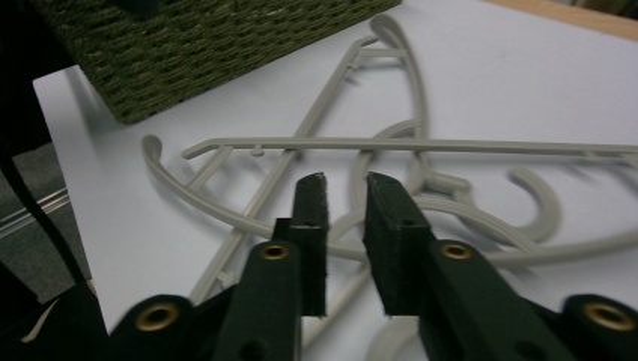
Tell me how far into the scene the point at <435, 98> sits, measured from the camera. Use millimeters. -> 293 mm
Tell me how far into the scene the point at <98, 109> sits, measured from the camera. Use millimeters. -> 345 mm
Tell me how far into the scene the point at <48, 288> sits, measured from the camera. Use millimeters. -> 1016 mm
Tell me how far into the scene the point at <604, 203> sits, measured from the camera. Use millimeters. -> 205 mm
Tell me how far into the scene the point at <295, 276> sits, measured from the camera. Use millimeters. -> 66 mm
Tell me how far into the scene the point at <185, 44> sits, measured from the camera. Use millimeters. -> 303 mm
